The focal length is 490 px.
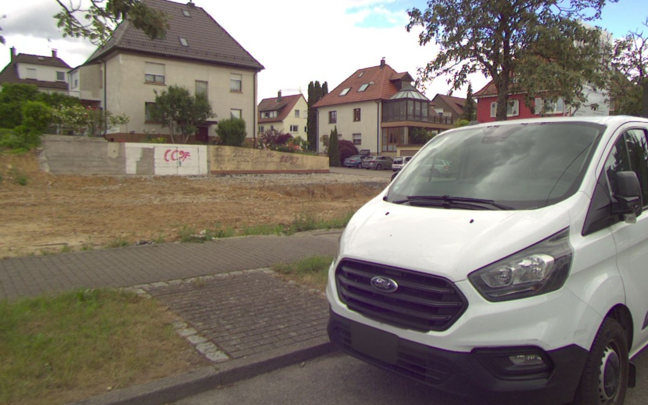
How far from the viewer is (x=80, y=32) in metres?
4.95

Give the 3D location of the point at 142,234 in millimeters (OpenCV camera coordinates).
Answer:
(-3452, 572, 9470)

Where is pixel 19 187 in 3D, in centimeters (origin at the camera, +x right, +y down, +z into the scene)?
(-1175, -60, 1915)

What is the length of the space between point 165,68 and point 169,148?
6.81 meters

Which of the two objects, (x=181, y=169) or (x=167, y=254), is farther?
(x=181, y=169)

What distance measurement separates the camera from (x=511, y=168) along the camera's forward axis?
4849mm

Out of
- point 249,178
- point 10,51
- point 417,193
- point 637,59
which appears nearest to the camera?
point 417,193

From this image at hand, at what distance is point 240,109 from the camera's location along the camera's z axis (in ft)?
131

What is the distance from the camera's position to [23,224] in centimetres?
1020

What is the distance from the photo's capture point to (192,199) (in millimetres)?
15831

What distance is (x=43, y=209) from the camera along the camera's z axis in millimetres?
13379

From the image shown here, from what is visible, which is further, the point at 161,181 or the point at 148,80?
the point at 148,80

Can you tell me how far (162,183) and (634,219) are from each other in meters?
26.5

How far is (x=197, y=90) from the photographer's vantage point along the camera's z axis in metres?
37.6

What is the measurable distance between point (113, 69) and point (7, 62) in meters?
28.5

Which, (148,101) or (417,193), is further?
(148,101)

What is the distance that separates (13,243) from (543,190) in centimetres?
825

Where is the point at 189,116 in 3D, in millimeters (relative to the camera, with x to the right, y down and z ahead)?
(-9456, -5811, 34241)

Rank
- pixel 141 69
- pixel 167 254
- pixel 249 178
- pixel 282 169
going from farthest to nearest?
pixel 282 169 → pixel 141 69 → pixel 249 178 → pixel 167 254

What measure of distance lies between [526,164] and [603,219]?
5.99 ft

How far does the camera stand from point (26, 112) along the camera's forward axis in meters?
28.0

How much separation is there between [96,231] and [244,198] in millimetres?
7601

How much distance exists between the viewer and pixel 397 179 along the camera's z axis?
164 inches
